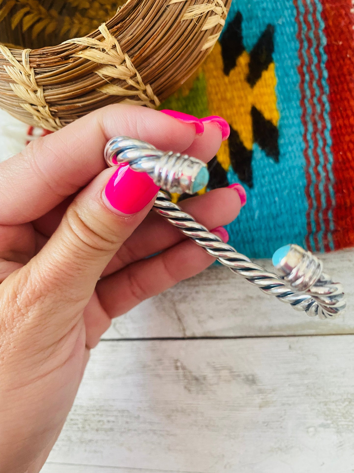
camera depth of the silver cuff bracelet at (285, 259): 10.9 cm
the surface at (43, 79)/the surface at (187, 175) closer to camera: the surface at (187, 175)
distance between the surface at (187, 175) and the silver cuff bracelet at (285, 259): 2.7 cm
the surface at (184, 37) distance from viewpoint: 13.9 cm
